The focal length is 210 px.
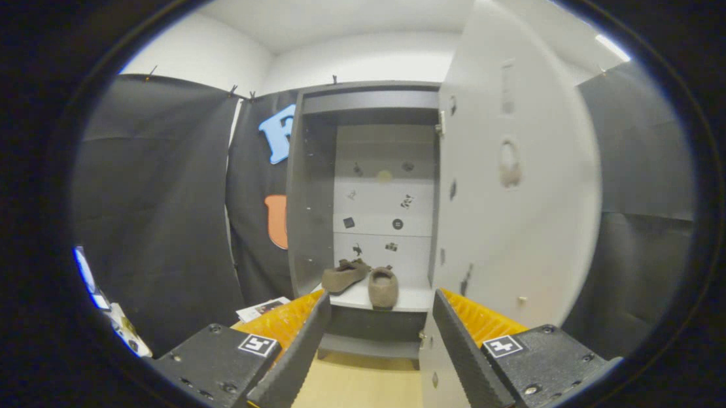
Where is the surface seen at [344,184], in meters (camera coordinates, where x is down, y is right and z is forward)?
(-0.079, -0.067, 0.748)

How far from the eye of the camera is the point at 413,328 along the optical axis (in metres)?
0.60

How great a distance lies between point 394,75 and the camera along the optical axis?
971 mm

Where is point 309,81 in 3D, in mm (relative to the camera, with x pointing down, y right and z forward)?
(-908, -367, 1104)

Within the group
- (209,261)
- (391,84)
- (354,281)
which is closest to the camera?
(391,84)

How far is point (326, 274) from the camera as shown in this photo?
1.746 ft

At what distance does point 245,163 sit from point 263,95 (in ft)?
1.64

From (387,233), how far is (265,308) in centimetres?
62.5

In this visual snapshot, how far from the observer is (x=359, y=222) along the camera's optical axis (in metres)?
0.73

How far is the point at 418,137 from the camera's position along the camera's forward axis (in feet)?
2.31

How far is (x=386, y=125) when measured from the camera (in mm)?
725

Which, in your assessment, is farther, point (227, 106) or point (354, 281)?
point (227, 106)

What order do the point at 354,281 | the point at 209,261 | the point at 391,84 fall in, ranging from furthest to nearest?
the point at 209,261
the point at 354,281
the point at 391,84

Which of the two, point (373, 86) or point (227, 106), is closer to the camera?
point (373, 86)

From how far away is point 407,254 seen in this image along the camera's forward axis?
0.70 metres

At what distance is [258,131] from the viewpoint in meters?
1.01

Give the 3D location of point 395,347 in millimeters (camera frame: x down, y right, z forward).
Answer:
(507, 88, 496)

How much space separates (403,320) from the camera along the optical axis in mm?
657

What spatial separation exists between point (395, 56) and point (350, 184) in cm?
103.0

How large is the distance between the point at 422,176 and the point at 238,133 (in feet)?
3.39

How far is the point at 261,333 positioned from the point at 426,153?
0.73m

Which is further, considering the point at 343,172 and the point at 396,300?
the point at 343,172

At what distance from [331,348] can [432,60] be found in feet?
5.42
